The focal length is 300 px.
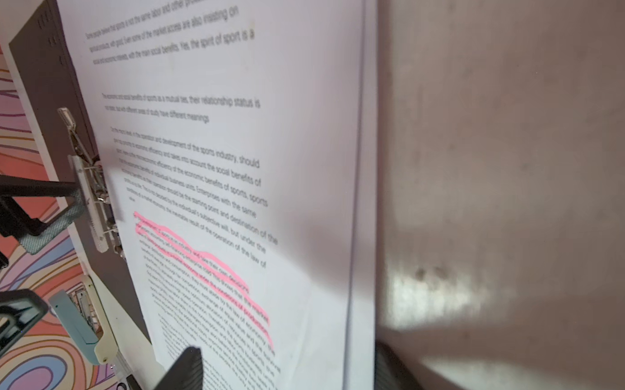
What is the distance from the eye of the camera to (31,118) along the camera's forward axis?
0.417 meters

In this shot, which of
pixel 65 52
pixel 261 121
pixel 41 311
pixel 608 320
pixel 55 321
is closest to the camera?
pixel 608 320

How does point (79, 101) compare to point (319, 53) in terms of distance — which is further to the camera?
point (79, 101)

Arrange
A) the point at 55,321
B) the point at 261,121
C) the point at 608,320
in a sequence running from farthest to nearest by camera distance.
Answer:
the point at 55,321, the point at 261,121, the point at 608,320

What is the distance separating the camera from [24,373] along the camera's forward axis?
56.1 cm

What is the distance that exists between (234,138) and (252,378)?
0.419 ft

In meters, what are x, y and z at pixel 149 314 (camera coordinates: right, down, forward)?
(-0.158, 0.109, 0.280)

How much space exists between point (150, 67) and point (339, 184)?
10.5cm

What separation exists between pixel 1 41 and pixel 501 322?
2.050ft

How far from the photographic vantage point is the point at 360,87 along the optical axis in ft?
0.240

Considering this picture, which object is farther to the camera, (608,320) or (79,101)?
(79,101)

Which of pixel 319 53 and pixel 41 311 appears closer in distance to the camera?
pixel 319 53

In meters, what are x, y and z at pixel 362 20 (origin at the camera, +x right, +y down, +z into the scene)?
(0.011, -0.036, 0.068)

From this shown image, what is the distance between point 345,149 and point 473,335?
52mm

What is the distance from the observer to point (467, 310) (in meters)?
0.075

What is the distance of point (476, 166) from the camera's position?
6.4 centimetres

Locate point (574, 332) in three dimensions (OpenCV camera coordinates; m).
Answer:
(0.049, 0.024, 0.063)

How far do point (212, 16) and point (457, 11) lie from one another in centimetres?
7.3

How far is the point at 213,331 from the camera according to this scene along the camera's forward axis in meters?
0.181

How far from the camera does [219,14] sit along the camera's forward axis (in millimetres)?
93

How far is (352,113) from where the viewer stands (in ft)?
0.251

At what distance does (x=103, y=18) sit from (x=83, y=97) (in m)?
0.092

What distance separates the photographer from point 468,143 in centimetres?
6.3
